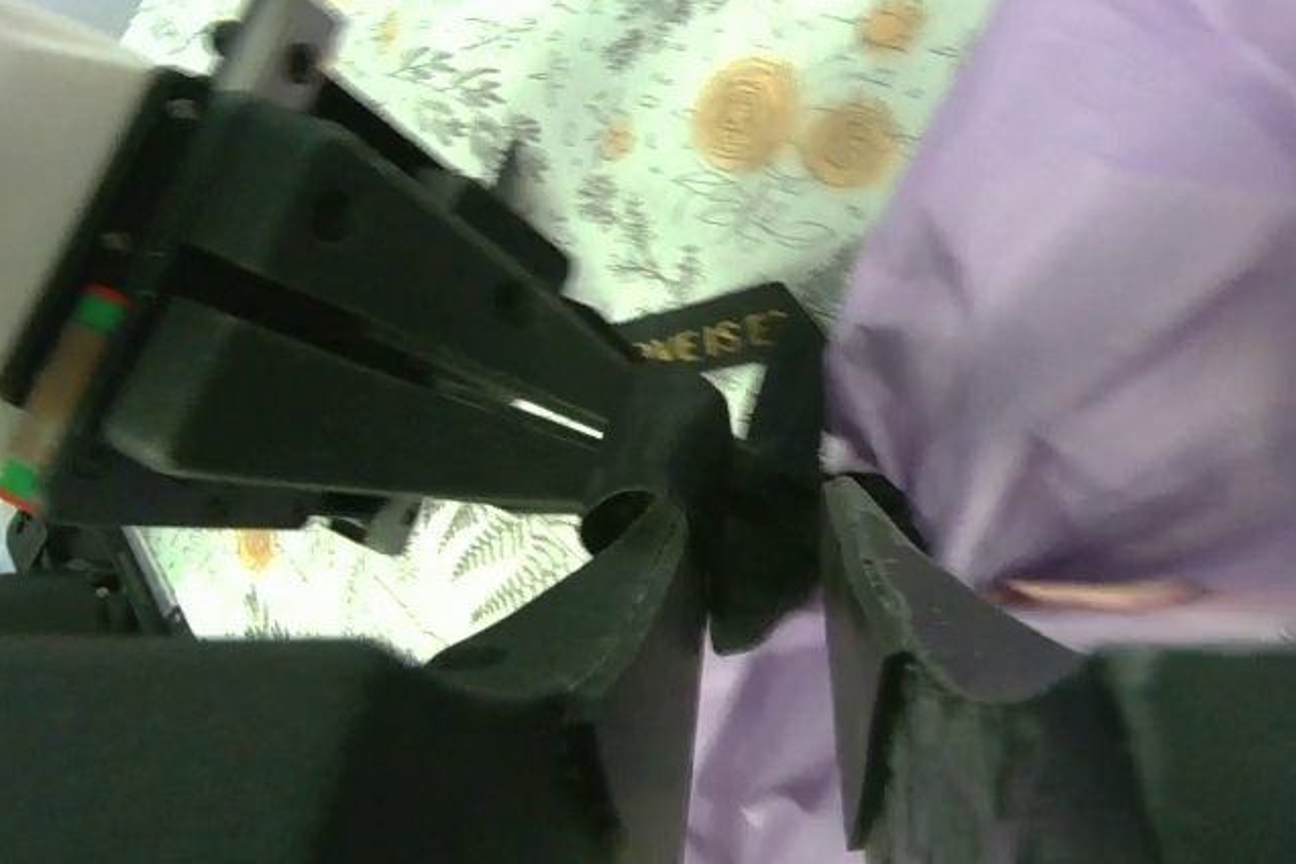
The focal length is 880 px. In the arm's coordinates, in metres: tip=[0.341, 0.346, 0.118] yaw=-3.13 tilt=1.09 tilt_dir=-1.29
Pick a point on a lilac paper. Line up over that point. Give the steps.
Lilac paper: pixel (1227, 359)
Going straight down, the gripper lands at: (780, 493)
Error right in the image ≈ 0.071 m
Error up in the image ≈ 0.024 m
Image right, in the arm's axes = (cos(yaw), sin(yaw)) = (cos(-3.13), sin(-3.13)) = (-1.000, -0.012)
Image up, in the arm's axes = (-sin(yaw), cos(yaw)) = (0.012, -1.000)
Move = error right × image right + error up × image up = 0.071 × (-1.000, -0.012) + 0.024 × (0.012, -1.000) = (-0.071, -0.025) m
Goal = tip + move = (0.341, 0.346) + (-0.071, -0.025) = (0.270, 0.321) m
Distance to move = √((-0.071)² + (-0.025)²) = 0.075 m
Lined up to begin with (within 0.02 m)? 0.075 ≥ 0.02, so no
